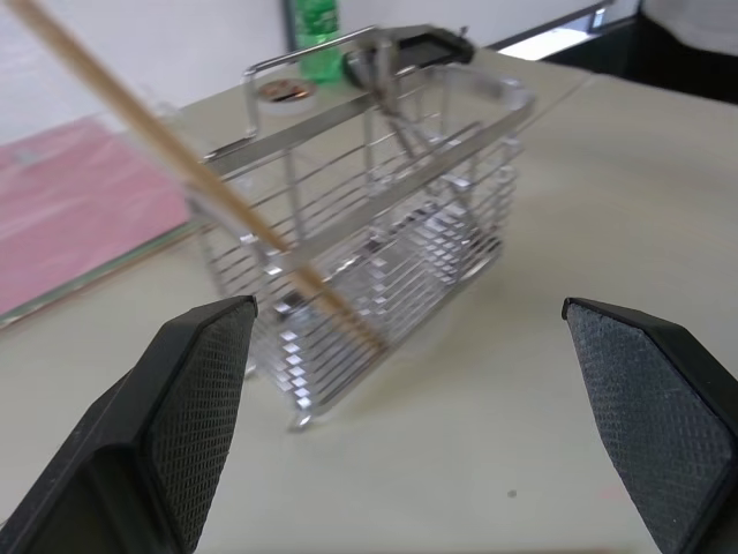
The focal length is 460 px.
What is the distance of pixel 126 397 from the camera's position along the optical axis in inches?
2.40

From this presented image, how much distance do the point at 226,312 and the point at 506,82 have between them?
258 mm

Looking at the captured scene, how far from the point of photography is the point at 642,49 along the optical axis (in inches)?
33.06

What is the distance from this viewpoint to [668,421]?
0.221 feet

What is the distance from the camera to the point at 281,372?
260 mm

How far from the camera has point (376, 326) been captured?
292 millimetres

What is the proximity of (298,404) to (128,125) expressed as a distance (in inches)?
6.78

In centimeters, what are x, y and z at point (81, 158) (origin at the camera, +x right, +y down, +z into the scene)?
(-31.4, -13.2, 49.5)

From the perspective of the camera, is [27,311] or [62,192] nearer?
[27,311]

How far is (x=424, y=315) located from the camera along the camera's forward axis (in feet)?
1.047

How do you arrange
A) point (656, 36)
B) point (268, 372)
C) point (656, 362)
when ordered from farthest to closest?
1. point (656, 36)
2. point (268, 372)
3. point (656, 362)

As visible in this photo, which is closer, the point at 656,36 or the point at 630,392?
the point at 630,392

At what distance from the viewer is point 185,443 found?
0.066m

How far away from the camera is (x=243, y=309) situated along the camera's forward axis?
3.73 inches

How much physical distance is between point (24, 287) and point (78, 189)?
133 mm

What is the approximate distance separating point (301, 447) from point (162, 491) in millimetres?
214

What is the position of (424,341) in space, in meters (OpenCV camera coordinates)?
(0.038, 0.042, 0.312)

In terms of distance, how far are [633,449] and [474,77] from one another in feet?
0.886

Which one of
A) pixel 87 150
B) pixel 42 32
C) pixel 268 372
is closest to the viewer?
pixel 42 32

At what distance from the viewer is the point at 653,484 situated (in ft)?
0.235

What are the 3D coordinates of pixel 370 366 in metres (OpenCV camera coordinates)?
(0.001, 0.056, 0.296)

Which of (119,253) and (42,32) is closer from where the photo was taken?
(42,32)

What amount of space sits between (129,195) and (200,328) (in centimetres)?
43.6
